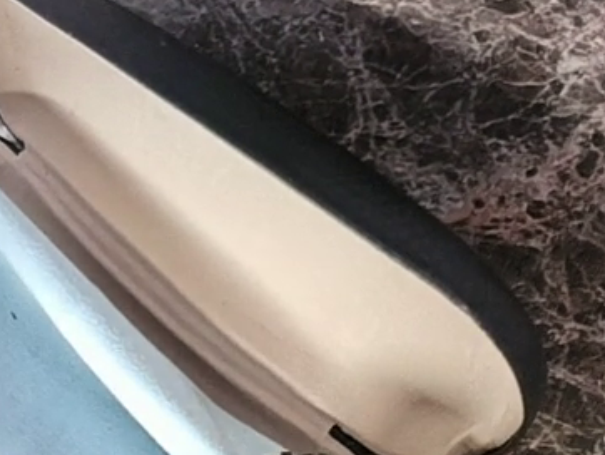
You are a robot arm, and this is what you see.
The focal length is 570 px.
Of the spot at pixel x=199, y=320 and the spot at pixel x=164, y=54, the one sitting further away is the spot at pixel x=199, y=320.
From the look of it, the spot at pixel x=572, y=402 is 10.6 cm from the camera.
The distance separating the spot at pixel x=284, y=316 and the spot at pixel x=164, y=54 is roughly 5.2 cm.
The estimated depth of the spot at pixel x=503, y=268 from the camera is 11.1 cm.
